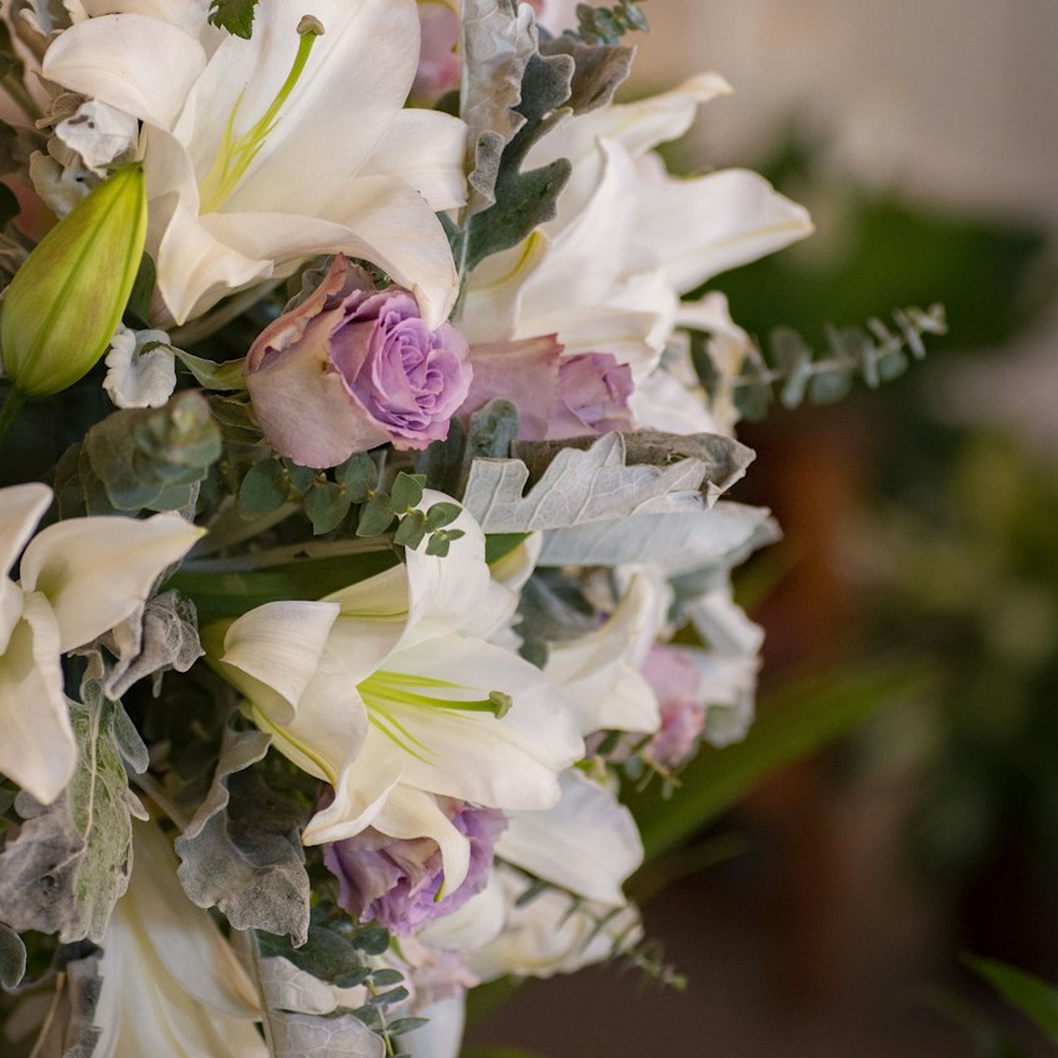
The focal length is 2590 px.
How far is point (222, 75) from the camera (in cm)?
75.8
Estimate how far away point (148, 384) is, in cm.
72.2
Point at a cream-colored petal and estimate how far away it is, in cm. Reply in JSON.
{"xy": [361, 234], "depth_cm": 73.6}
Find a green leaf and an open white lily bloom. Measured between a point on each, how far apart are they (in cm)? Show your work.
Green leaf: at (774, 745), depth ≈ 107.6 cm
Open white lily bloom: at (276, 131), depth ≈ 77.0 cm
Offset across the image ≈ 29.3 cm
Depth offset = 107.6 - 77.0 = 30.6 cm
Distance = sqrt(offset across the image^2 + depth offset^2) = sqrt(29.3^2 + 30.6^2) = 42.4 cm
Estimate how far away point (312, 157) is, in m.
0.778
